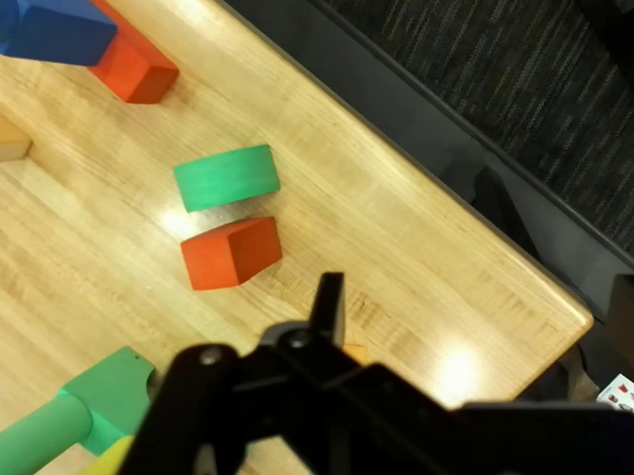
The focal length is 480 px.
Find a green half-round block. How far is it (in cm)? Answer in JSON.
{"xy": [228, 177], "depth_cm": 35.9}
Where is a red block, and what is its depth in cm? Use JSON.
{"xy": [134, 70], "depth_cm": 35.1}
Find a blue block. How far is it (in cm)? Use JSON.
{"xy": [63, 33], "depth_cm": 30.6}
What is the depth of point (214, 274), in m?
0.331
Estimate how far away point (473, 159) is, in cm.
135.7
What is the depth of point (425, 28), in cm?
129.1
